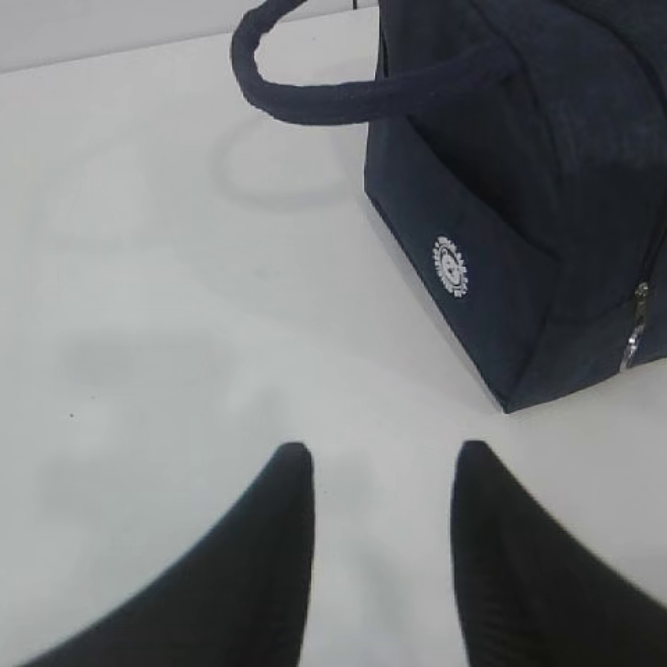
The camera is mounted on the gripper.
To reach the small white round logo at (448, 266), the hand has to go right.
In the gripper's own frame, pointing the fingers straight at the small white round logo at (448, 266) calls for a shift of 4.1 cm right and 3.9 cm down.
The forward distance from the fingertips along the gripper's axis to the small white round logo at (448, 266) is 27.1 cm.
